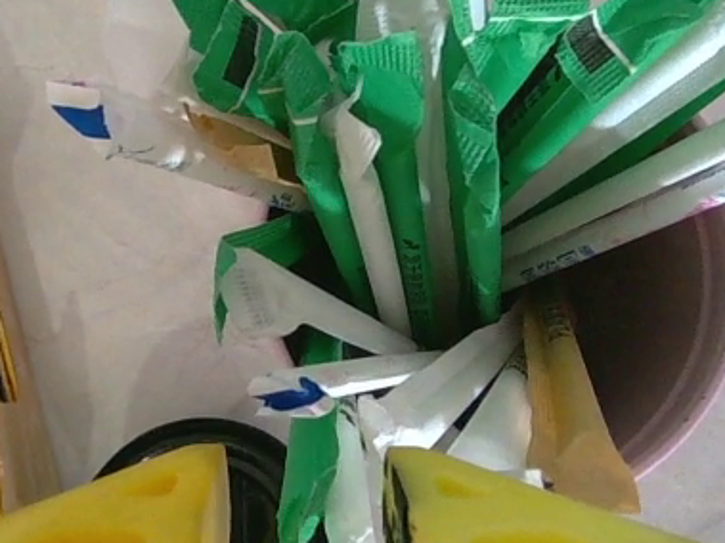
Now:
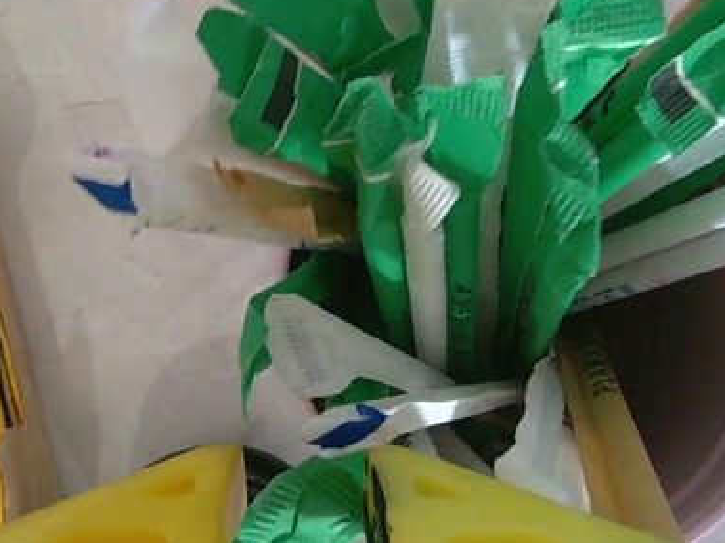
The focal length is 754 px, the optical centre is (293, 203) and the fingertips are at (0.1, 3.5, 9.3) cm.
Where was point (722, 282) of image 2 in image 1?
[676, 241]
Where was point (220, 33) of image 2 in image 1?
[194, 1]
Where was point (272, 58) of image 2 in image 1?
[232, 19]
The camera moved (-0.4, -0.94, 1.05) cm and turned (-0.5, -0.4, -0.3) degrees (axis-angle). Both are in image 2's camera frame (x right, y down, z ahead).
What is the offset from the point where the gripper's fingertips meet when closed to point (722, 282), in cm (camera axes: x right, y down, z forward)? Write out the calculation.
Match in image 1: (676, 241)
Lens distortion: small
Corrected for the turn = (676, 241) rotated by (0.5, 0.4, 0.3) degrees = (682, 237)
Disparity in y = 237 - 282 = -45 px
Pixels from centre = 237 - 203 = 34 px
Depth = (focal length * move down - pixels from centre * move ahead) / disparity = (754 * (-0.94) - 34 * 1.05) / (-45) = (-708.76 - 35.7) / (-45) = -744.46 / (-45) = 16.5 cm
Right of the camera = (x - centre x) * depth / focal length = (722 - 293) * 16.5 / 754 = 9.4 cm
Down from the camera = (y - centre y) * depth / focal length = (282 - 203) * 16.5 / 754 = 1.7 cm
From the fingertips = (right, down, depth) - fingertips = (9.4, 1.7, 16.5) - (0.1, 3.5, 9.3) = (9.3, -1.8, 7.2) cm
Would closing now pinch that exact spot? no
